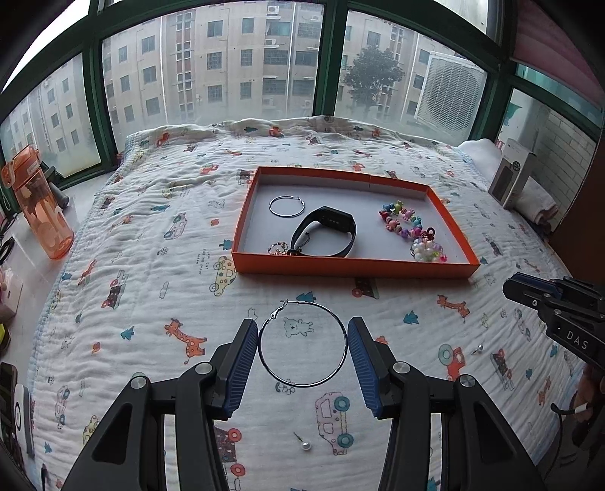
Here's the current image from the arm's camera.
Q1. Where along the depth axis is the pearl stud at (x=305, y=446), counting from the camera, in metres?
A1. 0.134 m.

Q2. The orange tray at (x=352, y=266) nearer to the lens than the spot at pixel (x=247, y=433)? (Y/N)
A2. N.

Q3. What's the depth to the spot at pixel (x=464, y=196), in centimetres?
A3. 42.5 cm.

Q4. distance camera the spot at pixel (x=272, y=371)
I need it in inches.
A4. 6.9 in.

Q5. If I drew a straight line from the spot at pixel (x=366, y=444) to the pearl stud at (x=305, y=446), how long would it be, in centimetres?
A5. 4.8 cm.

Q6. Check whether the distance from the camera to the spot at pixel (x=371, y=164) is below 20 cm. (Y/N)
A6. N.

